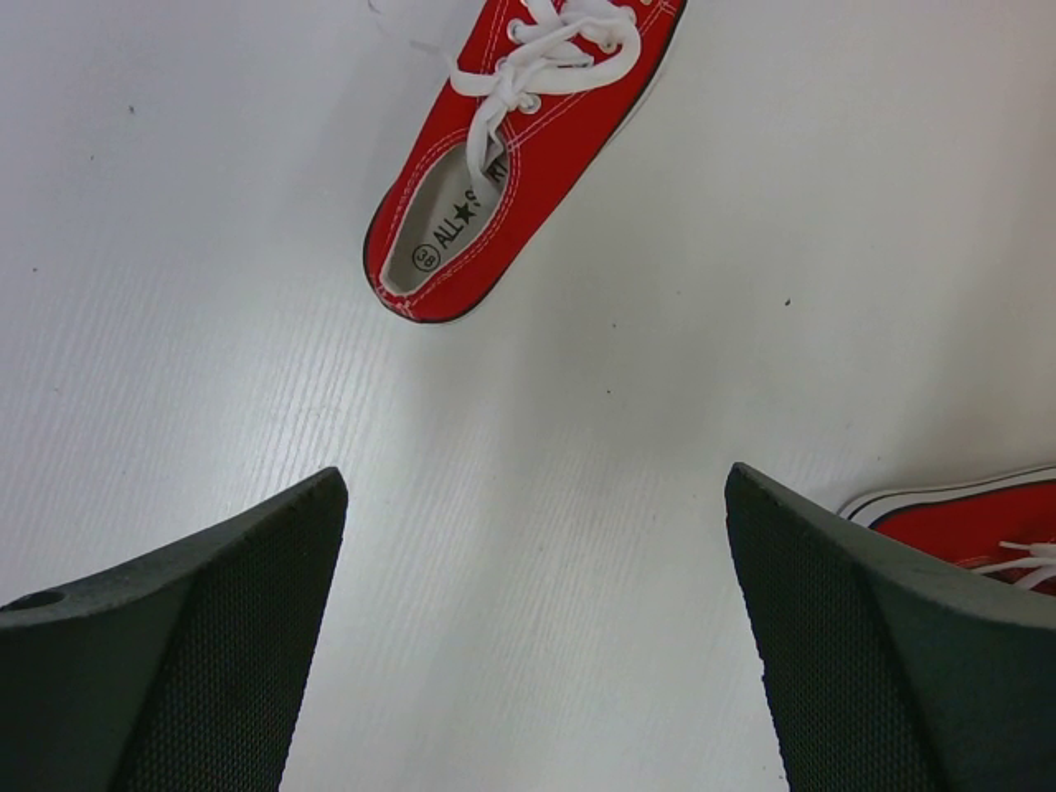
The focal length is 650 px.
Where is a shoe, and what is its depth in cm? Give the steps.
Position in the image: (551, 75)
Endpoints: (438, 98), (578, 178)
Size in the image = sqrt((578 - 438)^2 + (178 - 98)^2) = 161 px
Physical size: about 7.0 cm
Distance = focal length * physical size / size in the image = 650 * 7.0 / 161 = 28.3 cm
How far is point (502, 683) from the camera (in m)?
0.35
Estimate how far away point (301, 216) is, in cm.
31.2
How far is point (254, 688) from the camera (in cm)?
10.3
